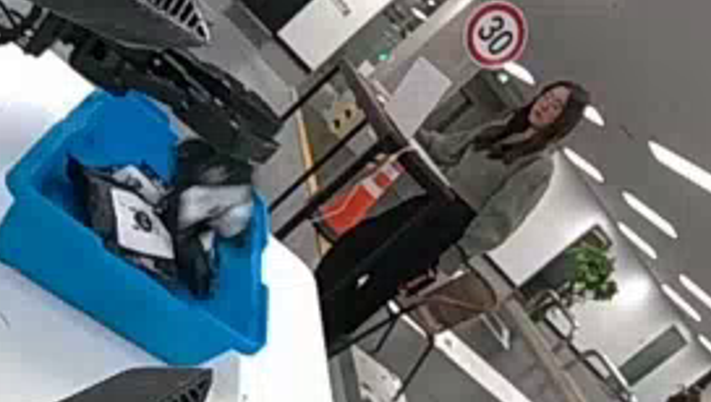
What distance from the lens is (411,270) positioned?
2.183 m

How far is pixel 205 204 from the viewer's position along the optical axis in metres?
0.566

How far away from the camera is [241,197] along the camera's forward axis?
1.934 ft

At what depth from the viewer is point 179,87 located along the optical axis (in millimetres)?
442

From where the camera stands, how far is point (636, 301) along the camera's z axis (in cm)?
751.2

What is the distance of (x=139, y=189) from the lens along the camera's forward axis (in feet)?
1.870

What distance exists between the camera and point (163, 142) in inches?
26.55

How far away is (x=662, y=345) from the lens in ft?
24.345

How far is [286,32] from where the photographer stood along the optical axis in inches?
267.78
